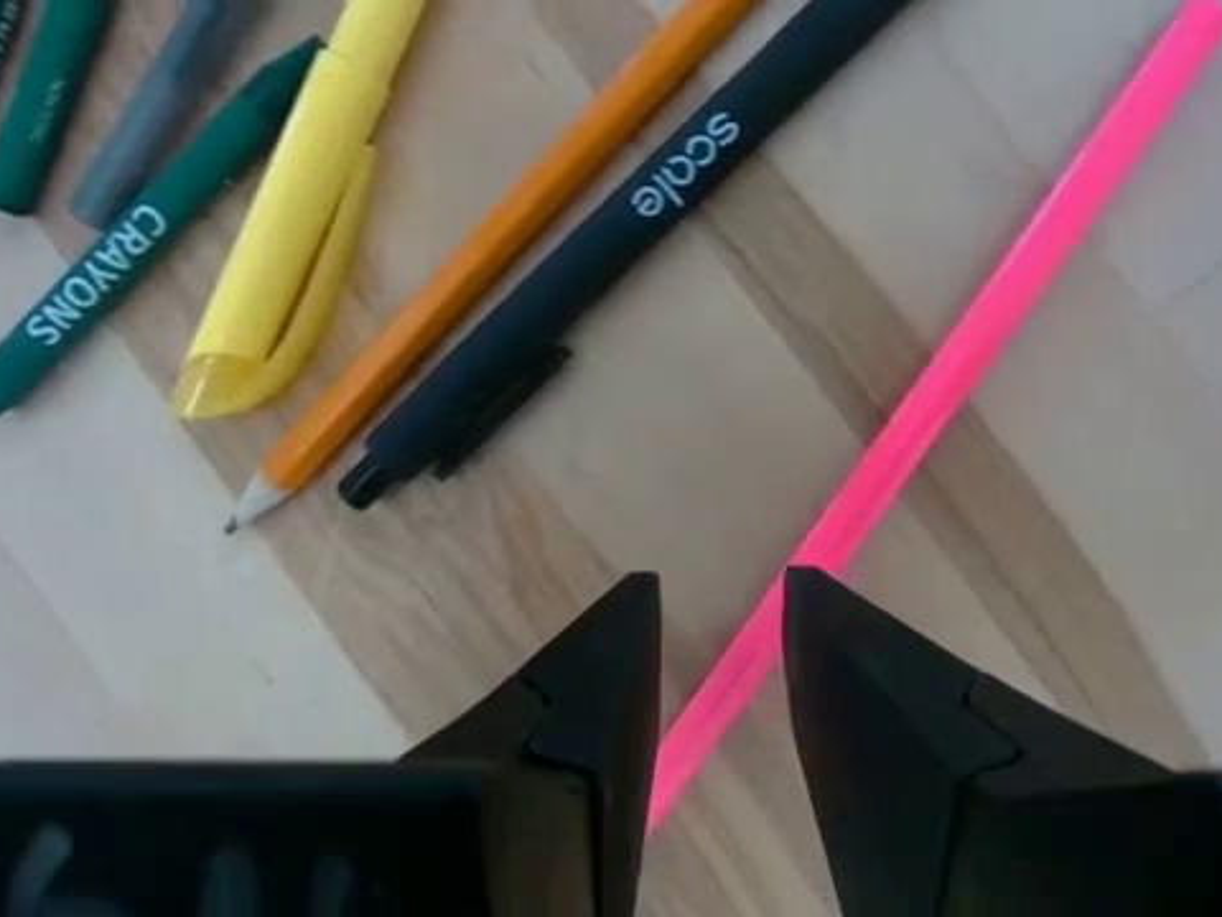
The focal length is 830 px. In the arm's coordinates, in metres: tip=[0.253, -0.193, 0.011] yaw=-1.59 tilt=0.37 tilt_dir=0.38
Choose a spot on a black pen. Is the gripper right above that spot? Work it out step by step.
Black pen: pixel (632, 215)
Spot straight below the gripper: (733, 588)
Gap right in the image ≈ -0.014 m
Gap up in the image ≈ 0.056 m
Image right, in the arm's axes = (cos(yaw), sin(yaw)) = (cos(-1.59), sin(-1.59)) = (-0.019, -1.000)
Image up, in the arm's axes = (-sin(yaw), cos(yaw)) = (1.000, -0.019)
Move = gap right × image right + gap up × image up = -0.014 × (-0.019, -1.000) + 0.056 × (1.000, -0.019) = (0.056, 0.013) m
Target = tip + move = (0.253, -0.193) + (0.056, 0.013) = (0.309, -0.180) m
Length of the move = √(0.056² + 0.013²) = 0.057 m
Lined up (within 0.02 m)? 0.057 ≥ 0.02, so no
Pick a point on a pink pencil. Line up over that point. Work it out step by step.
Pink pencil: pixel (958, 362)
Spot straight below the gripper: (733, 588)
Gap right in the image ≈ 0.032 m
Gap up in the image ≈ 0.034 m
Image right, in the arm's axes = (cos(yaw), sin(yaw)) = (cos(-1.59), sin(-1.59)) = (-0.019, -1.000)
Image up, in the arm's axes = (-sin(yaw), cos(yaw)) = (1.000, -0.019)
Move = gap right × image right + gap up × image up = 0.032 × (-0.019, -1.000) + 0.034 × (1.000, -0.019) = (0.033, -0.033) m
Target = tip + move = (0.253, -0.193) + (0.033, -0.033) = (0.286, -0.226) m
Length of the move = √(0.033² + (-0.033)²) = 0.047 m
Lined up before the move (within 0.02 m)? 0.047 ≥ 0.02, so no
